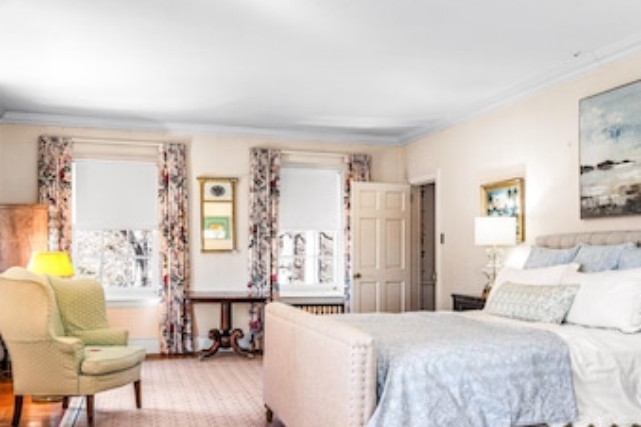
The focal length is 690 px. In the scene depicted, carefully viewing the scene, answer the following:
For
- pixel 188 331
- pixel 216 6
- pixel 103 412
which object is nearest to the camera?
pixel 216 6

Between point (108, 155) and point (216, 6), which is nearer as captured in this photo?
point (216, 6)

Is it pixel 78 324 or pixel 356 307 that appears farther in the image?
pixel 356 307

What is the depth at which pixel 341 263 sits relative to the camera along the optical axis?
8.51 metres

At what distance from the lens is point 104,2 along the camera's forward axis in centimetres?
426

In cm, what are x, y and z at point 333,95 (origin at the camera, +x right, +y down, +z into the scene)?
(14, -108, 650)

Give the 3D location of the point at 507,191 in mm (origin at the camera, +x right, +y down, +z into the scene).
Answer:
(1679, -195, 6090)

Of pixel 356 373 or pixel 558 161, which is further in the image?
pixel 558 161

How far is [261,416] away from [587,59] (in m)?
3.47

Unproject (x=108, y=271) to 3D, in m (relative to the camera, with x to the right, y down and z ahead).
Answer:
(-2.33, 0.65, 7.98)

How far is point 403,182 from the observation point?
8.62m

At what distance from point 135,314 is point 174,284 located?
1.83ft

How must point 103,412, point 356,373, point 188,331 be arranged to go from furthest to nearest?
1. point 188,331
2. point 103,412
3. point 356,373

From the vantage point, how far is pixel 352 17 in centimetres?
440

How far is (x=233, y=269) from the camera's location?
26.9ft

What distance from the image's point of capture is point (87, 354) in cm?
485

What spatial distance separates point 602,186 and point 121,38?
349 cm

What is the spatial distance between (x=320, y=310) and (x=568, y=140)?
3892 mm

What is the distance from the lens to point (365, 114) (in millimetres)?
7263

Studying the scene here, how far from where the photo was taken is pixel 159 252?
313 inches

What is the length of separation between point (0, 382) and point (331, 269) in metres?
3.75

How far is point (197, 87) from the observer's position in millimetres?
6350

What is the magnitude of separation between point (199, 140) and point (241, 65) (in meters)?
2.72
